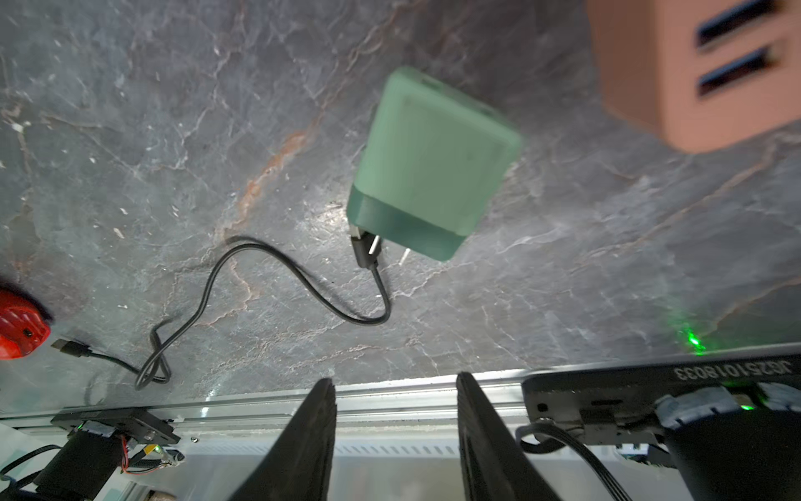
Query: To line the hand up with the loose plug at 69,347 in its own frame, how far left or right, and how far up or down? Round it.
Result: Left: 11 inches, down: 4 inches
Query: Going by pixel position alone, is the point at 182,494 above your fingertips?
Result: No
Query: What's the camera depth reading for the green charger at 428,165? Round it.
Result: 3 inches
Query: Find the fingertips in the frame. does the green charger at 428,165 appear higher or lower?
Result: Higher
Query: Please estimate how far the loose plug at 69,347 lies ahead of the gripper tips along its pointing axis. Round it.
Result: 4 inches
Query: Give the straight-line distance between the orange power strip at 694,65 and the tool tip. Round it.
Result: 4 inches
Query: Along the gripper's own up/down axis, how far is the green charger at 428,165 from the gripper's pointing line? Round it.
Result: Up: 3 inches
